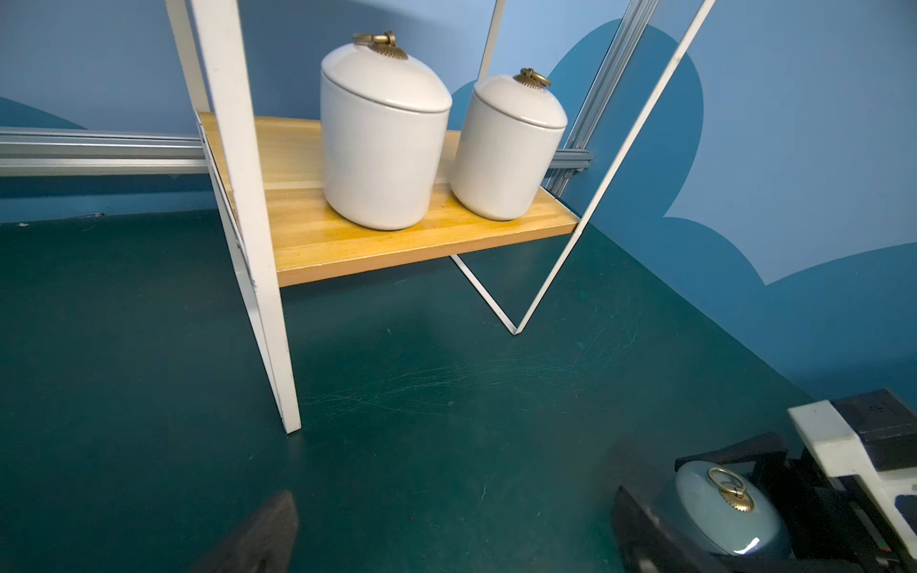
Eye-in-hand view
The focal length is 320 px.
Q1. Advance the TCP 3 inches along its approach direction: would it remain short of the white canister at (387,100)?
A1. Yes

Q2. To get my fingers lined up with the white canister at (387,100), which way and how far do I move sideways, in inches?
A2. Left: 1.3 inches

